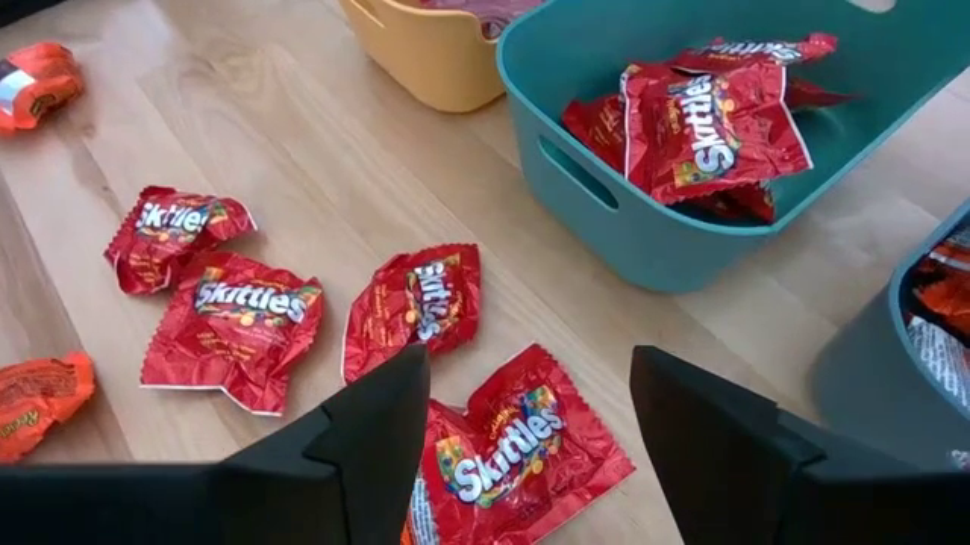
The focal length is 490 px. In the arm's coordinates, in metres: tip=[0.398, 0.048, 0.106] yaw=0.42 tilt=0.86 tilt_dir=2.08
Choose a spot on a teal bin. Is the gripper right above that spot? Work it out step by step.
Teal bin: pixel (570, 44)
Where the gripper would land: (538, 438)
Offset right in the image ≈ 0.027 m
Offset up in the image ≈ 0.187 m
Image right, in the arm's axes = (cos(yaw), sin(yaw)) = (cos(0.42), sin(0.42)) = (0.913, 0.408)
Image up, in the arm's axes = (-sin(yaw), cos(yaw)) = (-0.408, 0.913)
Move = offset right · image right + offset up · image up = 0.027 · (0.913, 0.408) + 0.187 · (-0.408, 0.913) = (-0.052, 0.182) m
Target = tip + move = (0.398, 0.048) + (-0.052, 0.182) = (0.346, 0.230) m
Distance to move = √((-0.052)² + 0.182²) = 0.189 m
Lined up (within 0.02 m)? 0.189 ≥ 0.02, so no
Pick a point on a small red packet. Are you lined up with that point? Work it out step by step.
Small red packet: pixel (244, 315)
Where the gripper would land: (538, 438)
Offset right in the image ≈ -0.134 m
Offset up in the image ≈ 0.056 m
Image right, in the arm's axes = (cos(yaw), sin(yaw)) = (cos(0.42), sin(0.42)) = (0.913, 0.408)
Image up, in the arm's axes = (-sin(yaw), cos(yaw)) = (-0.408, 0.913)
Move = offset right · image right + offset up · image up = -0.134 · (0.913, 0.408) + 0.056 · (-0.408, 0.913) = (-0.145, -0.004) m
Target = tip + move = (0.398, 0.048) + (-0.145, -0.004) = (0.253, 0.044) m
Distance to move = √((-0.145)² + (-0.004)²) = 0.145 m
Lined up (within 0.02 m)? 0.145 ≥ 0.02, so no
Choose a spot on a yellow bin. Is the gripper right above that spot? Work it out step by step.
Yellow bin: pixel (429, 46)
Where the gripper would land: (538, 438)
Offset right in the image ≈ -0.046 m
Offset up in the image ≈ 0.187 m
Image right, in the arm's axes = (cos(yaw), sin(yaw)) = (cos(0.42), sin(0.42)) = (0.913, 0.408)
Image up, in the arm's axes = (-sin(yaw), cos(yaw)) = (-0.408, 0.913)
Move = offset right · image right + offset up · image up = -0.046 · (0.913, 0.408) + 0.187 · (-0.408, 0.913) = (-0.118, 0.152) m
Target = tip + move = (0.398, 0.048) + (-0.118, 0.152) = (0.280, 0.200) m
Distance to move = √((-0.118)² + 0.152²) = 0.192 m
Lined up (within 0.02 m)? 0.192 ≥ 0.02, so no
